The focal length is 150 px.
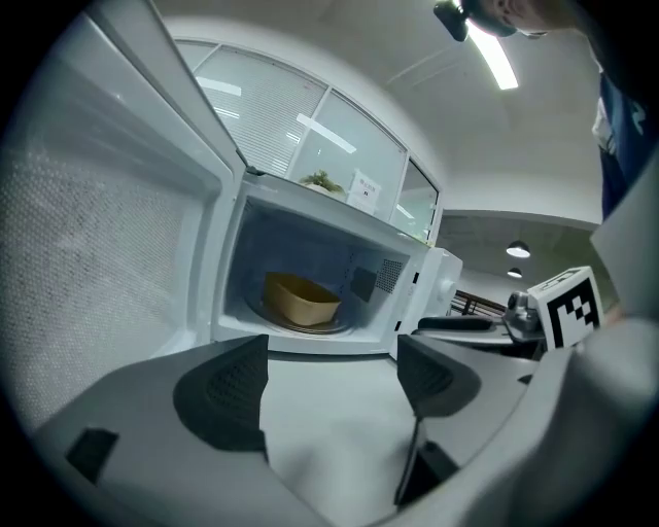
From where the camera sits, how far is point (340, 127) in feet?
3.592

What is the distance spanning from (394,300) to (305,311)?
166 mm

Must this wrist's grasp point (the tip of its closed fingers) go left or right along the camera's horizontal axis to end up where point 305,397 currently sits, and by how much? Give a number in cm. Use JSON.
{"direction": "left", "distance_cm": 4.1}

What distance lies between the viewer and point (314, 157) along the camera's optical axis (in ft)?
3.475

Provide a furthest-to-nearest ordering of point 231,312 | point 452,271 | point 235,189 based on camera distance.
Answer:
1. point 452,271
2. point 231,312
3. point 235,189

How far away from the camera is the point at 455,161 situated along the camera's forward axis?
78.53 inches

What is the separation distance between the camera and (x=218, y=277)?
169 millimetres

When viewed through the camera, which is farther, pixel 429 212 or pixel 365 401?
pixel 429 212

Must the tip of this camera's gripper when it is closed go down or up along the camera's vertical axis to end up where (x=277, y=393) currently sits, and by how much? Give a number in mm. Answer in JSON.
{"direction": "down", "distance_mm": 109}

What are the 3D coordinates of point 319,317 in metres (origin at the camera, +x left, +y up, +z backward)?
(0.020, -0.096, -0.265)

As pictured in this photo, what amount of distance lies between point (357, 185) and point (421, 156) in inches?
47.44

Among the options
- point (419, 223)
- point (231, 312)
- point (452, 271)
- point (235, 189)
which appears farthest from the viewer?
point (419, 223)

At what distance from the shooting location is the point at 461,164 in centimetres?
192.9

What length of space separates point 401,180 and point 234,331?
189.7 centimetres

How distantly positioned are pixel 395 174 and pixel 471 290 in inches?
89.15

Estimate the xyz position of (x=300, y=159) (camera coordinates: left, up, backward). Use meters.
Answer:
(0.229, 0.769, -1.011)

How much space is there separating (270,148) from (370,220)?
1101mm

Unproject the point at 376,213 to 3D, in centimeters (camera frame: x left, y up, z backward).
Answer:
(-43.8, 48.3, -144.2)

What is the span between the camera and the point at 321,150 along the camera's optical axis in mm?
1072

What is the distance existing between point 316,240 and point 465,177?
2.900 meters

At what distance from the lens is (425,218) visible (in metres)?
2.012

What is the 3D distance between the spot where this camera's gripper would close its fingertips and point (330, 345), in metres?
0.155

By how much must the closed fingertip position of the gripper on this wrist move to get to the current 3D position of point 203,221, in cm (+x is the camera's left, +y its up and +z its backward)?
(12.3, 9.1, -0.4)

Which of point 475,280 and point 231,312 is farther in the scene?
point 475,280

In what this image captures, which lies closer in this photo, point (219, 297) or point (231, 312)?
point (219, 297)

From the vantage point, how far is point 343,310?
0.387m

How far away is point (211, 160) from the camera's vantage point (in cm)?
8.6
